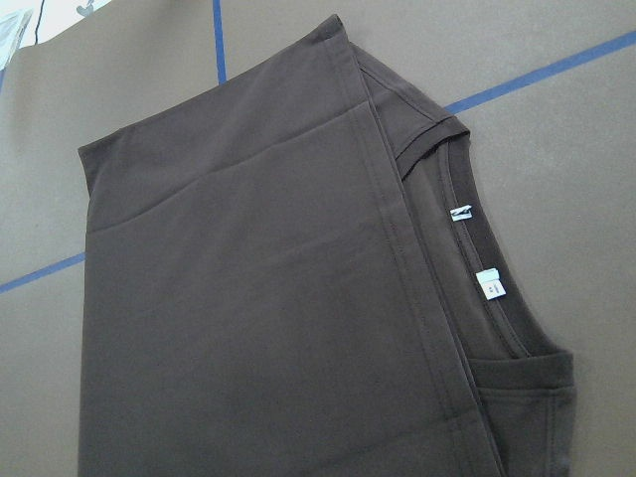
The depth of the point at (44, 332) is 45.5 cm.
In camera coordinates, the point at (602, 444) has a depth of 24.3 cm.
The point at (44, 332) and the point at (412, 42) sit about 44.5 cm from each other.
